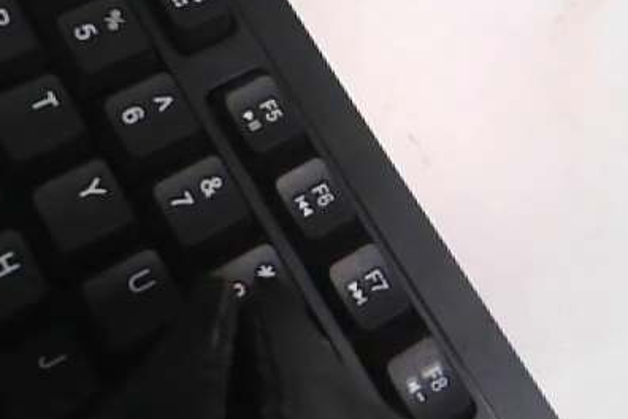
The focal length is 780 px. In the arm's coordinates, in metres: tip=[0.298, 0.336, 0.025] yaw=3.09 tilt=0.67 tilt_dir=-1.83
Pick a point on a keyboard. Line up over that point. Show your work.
Keyboard: at (29, 100)
Spot straight below the gripper: (217, 377)
Offset right in the image ≈ -0.036 m
Offset up in the image ≈ 0.048 m
Image right, in the arm's axes = (cos(yaw), sin(yaw)) = (cos(3.09), sin(3.09)) = (-0.999, 0.052)
Image up, in the arm's axes = (-sin(yaw), cos(yaw)) = (-0.052, -0.999)
Move = offset right · image right + offset up · image up = -0.036 · (-0.999, 0.052) + 0.048 · (-0.052, -0.999) = (0.033, -0.050) m
Target = tip + move = (0.298, 0.336) + (0.033, -0.050) = (0.331, 0.286) m
Distance to move = √(0.033² + (-0.050)²) = 0.060 m
Lined up before the move (within 0.02 m)? 0.060 ≥ 0.02, so no
